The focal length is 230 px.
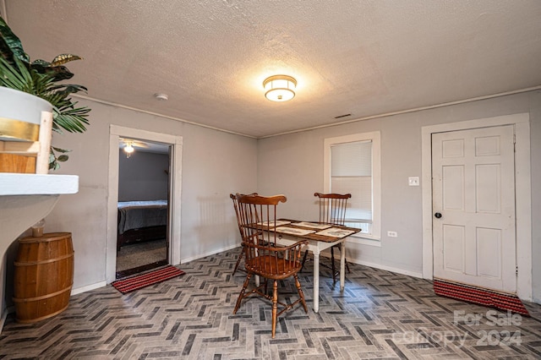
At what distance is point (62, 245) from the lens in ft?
7.55

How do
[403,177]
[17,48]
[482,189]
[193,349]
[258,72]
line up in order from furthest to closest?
[403,177]
[482,189]
[258,72]
[193,349]
[17,48]

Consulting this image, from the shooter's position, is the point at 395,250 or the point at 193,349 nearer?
the point at 193,349

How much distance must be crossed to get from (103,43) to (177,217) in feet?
8.31

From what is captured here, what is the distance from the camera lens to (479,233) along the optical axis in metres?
2.81

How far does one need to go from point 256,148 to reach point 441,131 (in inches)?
133

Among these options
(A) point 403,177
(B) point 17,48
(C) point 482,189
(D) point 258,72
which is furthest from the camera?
(A) point 403,177

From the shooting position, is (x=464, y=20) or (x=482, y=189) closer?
(x=464, y=20)

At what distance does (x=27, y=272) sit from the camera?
212 centimetres

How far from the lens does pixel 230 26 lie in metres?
1.55

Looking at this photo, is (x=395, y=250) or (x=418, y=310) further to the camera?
(x=395, y=250)

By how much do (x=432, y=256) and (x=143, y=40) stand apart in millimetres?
4060

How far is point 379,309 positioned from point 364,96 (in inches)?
95.4

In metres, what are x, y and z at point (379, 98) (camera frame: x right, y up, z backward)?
(1.38, 1.03, -2.84)

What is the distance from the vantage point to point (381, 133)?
3516 mm

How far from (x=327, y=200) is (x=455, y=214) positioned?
1763mm

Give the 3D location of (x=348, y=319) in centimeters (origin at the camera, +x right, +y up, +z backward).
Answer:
(76, -136, -219)

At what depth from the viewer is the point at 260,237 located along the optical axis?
3051 mm

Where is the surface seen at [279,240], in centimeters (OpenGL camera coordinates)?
(10, -71, -264)

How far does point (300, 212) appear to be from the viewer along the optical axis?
4418 mm

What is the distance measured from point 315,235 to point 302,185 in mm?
2043

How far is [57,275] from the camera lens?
2236 mm

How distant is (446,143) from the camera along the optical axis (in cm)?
303
